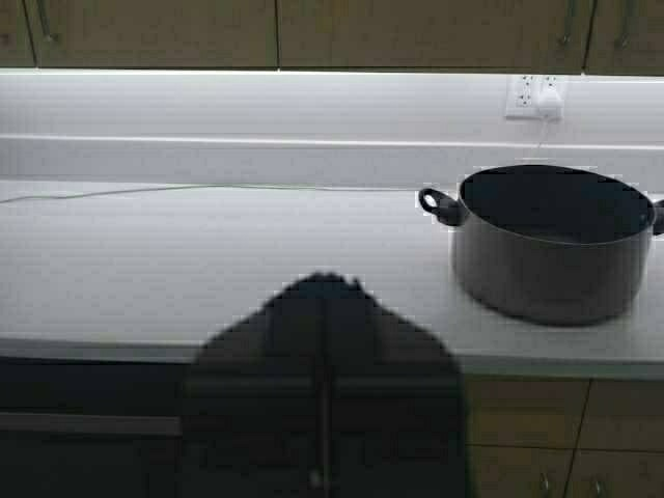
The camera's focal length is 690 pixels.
[INFO] measured depth of point (x=281, y=282) (inches): 38.6
